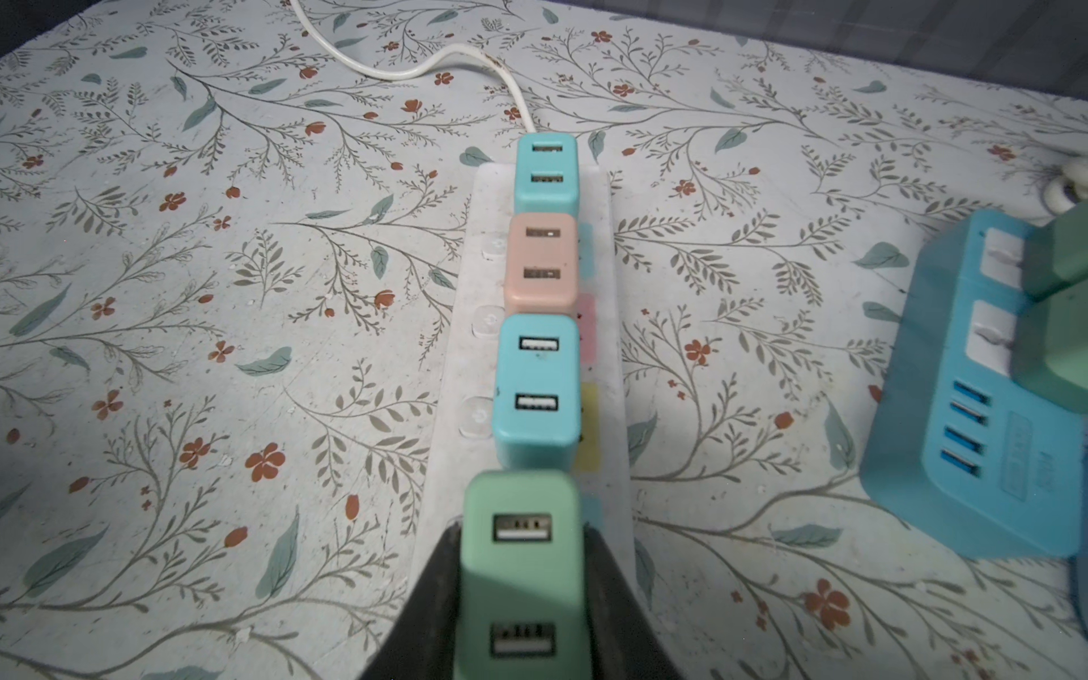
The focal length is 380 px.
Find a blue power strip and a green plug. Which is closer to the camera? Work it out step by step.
Blue power strip: at (972, 463), depth ≈ 14.3 cm
Green plug: at (523, 629), depth ≈ 7.2 cm
Compare the depths: 7.2 < 14.3
Closer: green plug
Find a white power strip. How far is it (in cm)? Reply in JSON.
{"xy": [462, 445], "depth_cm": 15.0}
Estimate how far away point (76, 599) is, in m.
0.154
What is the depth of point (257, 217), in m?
0.249
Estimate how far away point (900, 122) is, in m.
0.278
